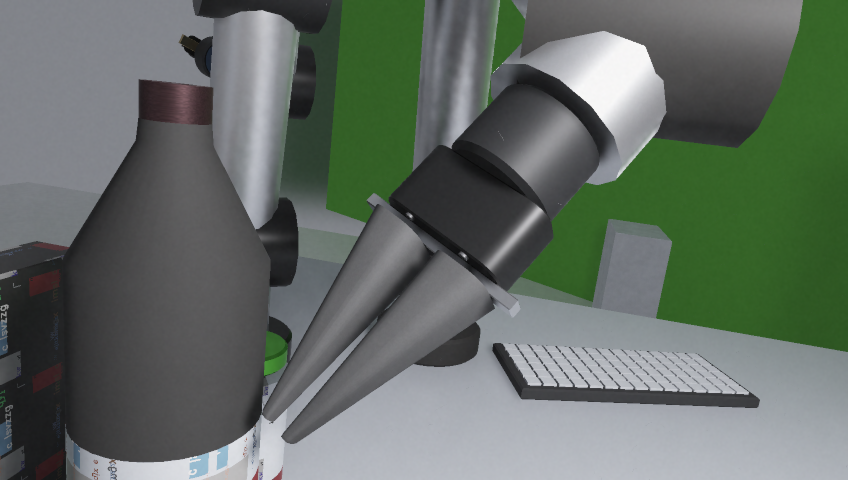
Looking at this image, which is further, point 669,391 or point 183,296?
point 669,391

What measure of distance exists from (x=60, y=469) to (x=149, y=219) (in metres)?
0.30

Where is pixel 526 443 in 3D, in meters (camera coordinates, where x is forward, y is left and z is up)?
(0.594, -0.101, -0.201)

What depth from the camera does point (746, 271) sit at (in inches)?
133.43

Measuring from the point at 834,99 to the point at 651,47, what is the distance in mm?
3454

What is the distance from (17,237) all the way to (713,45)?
4.69 meters

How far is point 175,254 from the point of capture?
0.795 feet

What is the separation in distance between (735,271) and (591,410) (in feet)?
10.42

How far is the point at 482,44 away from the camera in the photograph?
2.081 feet

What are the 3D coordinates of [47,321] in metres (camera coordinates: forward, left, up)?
(0.405, 0.253, -0.055)

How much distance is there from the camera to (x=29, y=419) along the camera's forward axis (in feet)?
1.32

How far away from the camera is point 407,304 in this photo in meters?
0.26

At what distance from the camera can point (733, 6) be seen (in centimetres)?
25.6

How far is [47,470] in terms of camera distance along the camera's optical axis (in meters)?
0.43

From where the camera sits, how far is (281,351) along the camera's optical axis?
44.3 cm

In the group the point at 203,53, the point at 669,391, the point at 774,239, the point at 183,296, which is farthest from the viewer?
the point at 774,239

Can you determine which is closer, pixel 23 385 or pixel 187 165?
pixel 187 165
